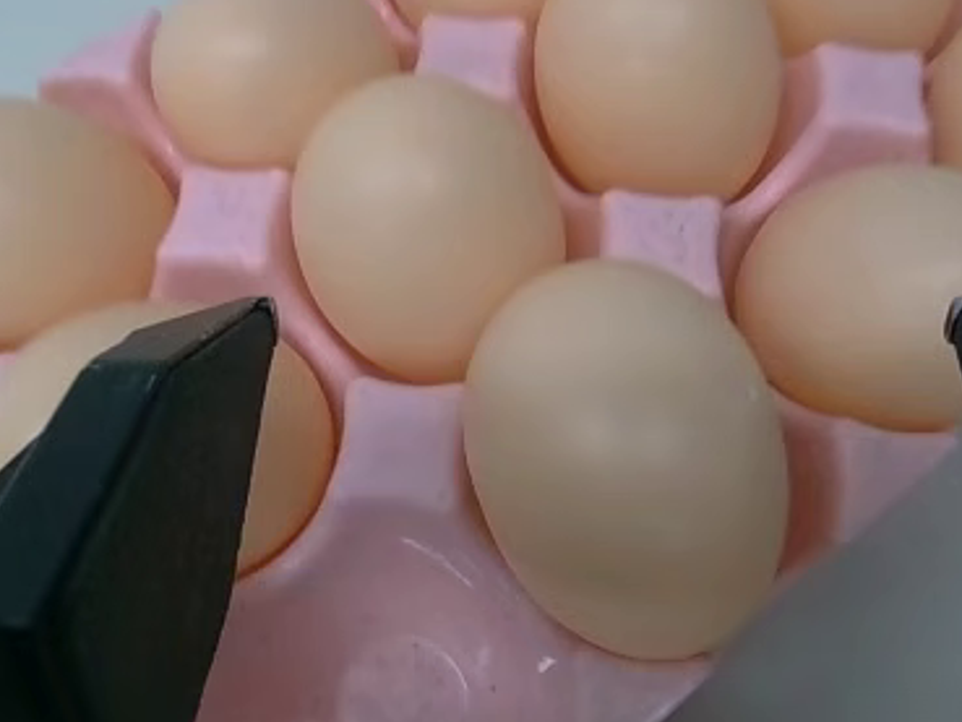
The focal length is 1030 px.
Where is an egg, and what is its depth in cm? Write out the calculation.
Location: (621, 462)
Edges: (539, 277), (723, 645)
Apparent size = sqrt((723 - 539)^2 + (645 - 277)^2) = 411 px
Physical size: about 5.0 cm
Distance = focal length * physical size / apparent size = 1030 * 5.0 / 411 = 12.5 cm
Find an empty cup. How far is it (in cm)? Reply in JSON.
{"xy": [392, 697], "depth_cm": 14.0}
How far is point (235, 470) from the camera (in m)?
0.092
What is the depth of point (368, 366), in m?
0.147
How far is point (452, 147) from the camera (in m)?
0.140
